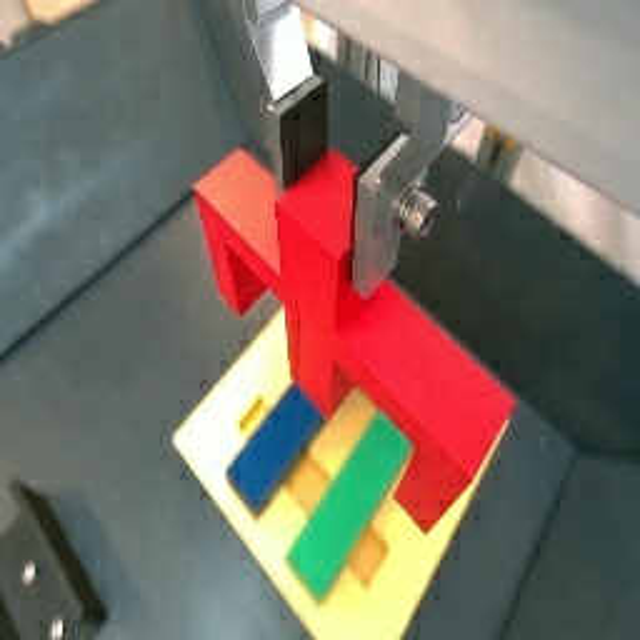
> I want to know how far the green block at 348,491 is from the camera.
Approx. 322 mm
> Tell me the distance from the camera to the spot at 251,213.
Approx. 187 mm
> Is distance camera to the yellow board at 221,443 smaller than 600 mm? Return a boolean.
True
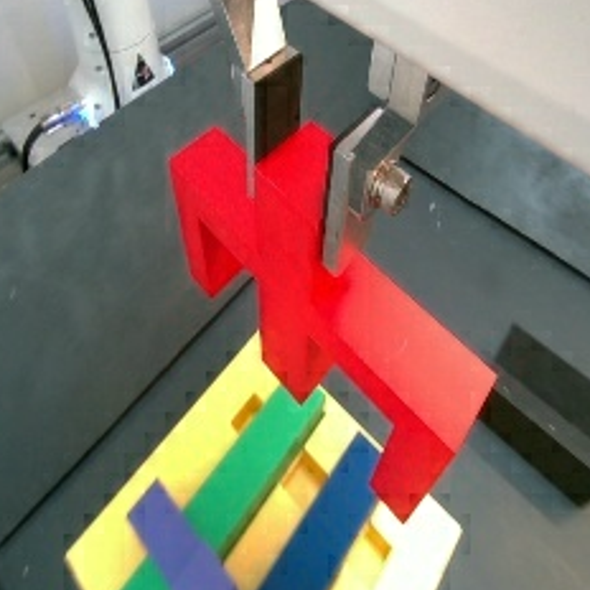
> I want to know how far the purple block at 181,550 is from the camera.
Approx. 279 mm
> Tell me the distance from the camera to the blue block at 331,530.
Approx. 302 mm
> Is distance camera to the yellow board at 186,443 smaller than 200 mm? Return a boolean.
False
